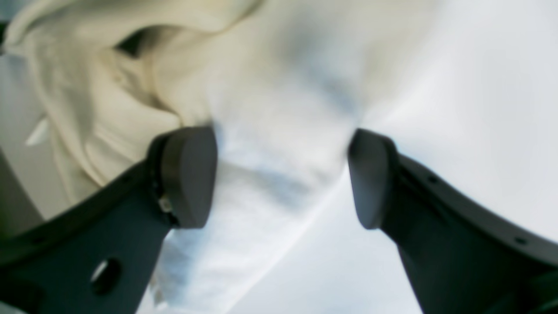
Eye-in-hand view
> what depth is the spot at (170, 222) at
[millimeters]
82 millimeters.
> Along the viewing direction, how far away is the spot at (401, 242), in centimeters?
7.5 centimeters.
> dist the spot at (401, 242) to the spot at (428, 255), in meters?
0.010 meters.
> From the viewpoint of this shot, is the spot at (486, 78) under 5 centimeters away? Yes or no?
No.
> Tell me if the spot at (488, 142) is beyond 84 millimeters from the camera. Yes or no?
Yes.
